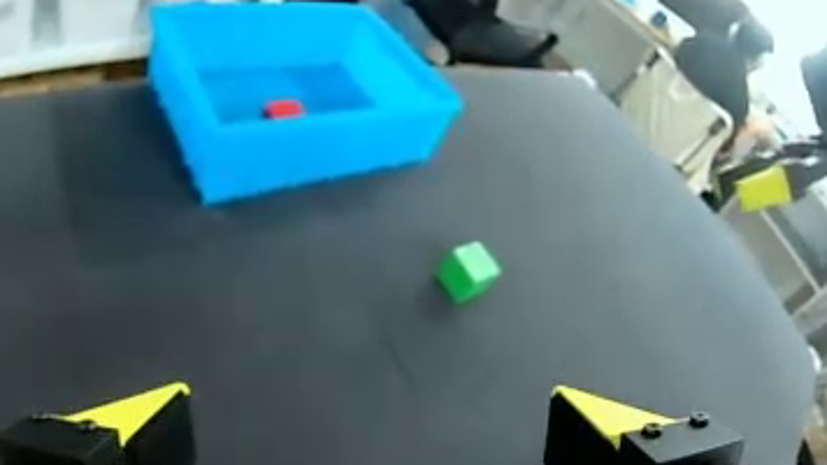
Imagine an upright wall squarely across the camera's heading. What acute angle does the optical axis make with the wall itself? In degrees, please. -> 48
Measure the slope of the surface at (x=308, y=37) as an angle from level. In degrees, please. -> 86
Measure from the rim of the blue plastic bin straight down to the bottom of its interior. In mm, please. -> 67
